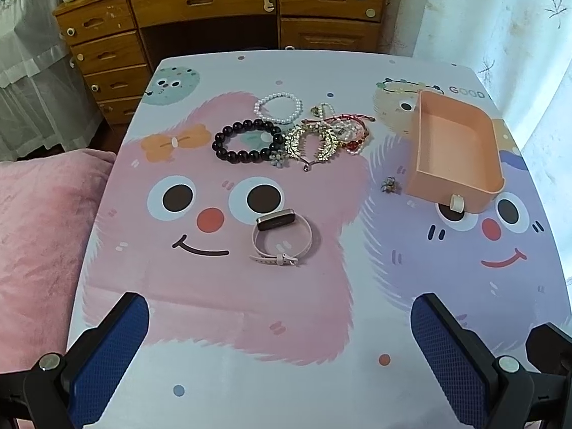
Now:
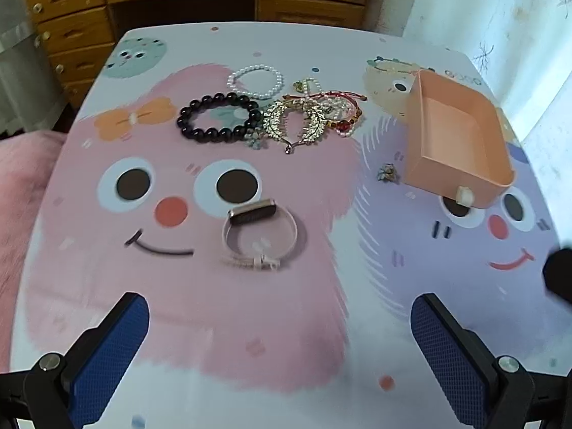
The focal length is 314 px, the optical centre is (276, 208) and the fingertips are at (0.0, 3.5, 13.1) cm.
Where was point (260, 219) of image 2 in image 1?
[282, 225]
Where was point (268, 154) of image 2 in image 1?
[289, 172]
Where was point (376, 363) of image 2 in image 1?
[376, 343]
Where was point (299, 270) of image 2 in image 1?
[313, 266]
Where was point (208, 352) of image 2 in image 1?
[240, 331]
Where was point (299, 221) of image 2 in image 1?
[314, 226]
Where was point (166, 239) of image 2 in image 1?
[206, 242]
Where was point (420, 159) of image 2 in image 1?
[416, 173]
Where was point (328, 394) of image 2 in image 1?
[335, 367]
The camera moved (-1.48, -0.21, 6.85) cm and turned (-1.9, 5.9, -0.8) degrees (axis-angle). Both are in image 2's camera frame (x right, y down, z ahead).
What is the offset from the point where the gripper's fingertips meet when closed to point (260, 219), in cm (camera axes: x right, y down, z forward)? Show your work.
Same point in image 1: (282, 225)
Lens distortion: too large to triangulate
Depth ≈ 29.5 cm
Right of the camera = (x - centre x) × depth / focal length = (260 - 276) × 29.5 / 314 = -1.5 cm
Down from the camera = (y - centre y) × depth / focal length = (219 - 208) × 29.5 / 314 = 1.0 cm
Offset = (right, down, depth) - fingertips = (-1.5, 1.0, 29.5) - (0.0, 3.5, 13.1) = (-1.5, -2.5, 16.4) cm
Between the fingers? no
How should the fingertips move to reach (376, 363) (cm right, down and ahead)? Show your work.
Same point in image 1: (376, 343)
Lens distortion: large, but it mostly cancels out here
Without the rotation = (376, 343) rotated by (1.9, -5.9, 0.8) degrees = (339, 329)
Parallax in x = 339 - 376 = -37 px
Pixels from centre = 339 - 276 = 63 px
Depth = (focal length × move right - pixels from centre × move ahead) / parallax = (314 × (-1.48) - 63 × 6.85) / (-37) = (-464.72 - 431.55) / (-37) = -896.27 / (-37) = 24.2 cm
Right of the camera ≈ 8.8 cm
Down from the camera ≈ 13.7 cm
Offset = (right, down, depth) - fingertips = (8.8, 13.7, 24.2) - (0.0, 3.5, 13.1) = (8.8, 10.2, 11.1) cm
Between the fingers? no
